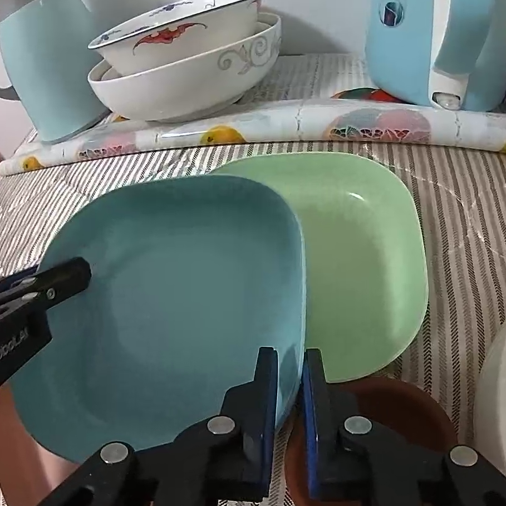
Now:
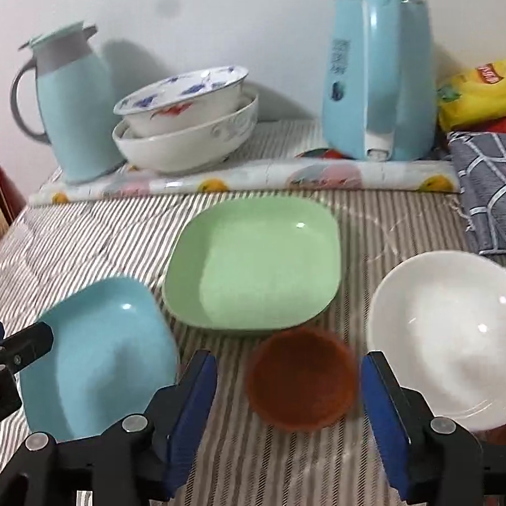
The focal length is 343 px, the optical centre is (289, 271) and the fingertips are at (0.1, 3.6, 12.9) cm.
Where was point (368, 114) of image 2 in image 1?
[443, 45]
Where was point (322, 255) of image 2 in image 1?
[393, 243]
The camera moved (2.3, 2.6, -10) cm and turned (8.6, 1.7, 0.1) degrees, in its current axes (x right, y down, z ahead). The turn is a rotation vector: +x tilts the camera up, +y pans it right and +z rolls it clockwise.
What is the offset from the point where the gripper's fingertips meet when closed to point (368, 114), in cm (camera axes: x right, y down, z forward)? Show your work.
Match in image 1: (443, 45)
Lens distortion: too large to triangulate
Depth ≈ 30.0 cm
Right of the camera ≈ 7.6 cm
Down from the camera ≈ -15.1 cm
From the fingertips = (right, down, depth) - fingertips = (7.6, -15.1, 30.0) - (0.1, 3.6, 12.9) = (7.5, -18.7, 17.1) cm
Is that point where the fingertips would close? no
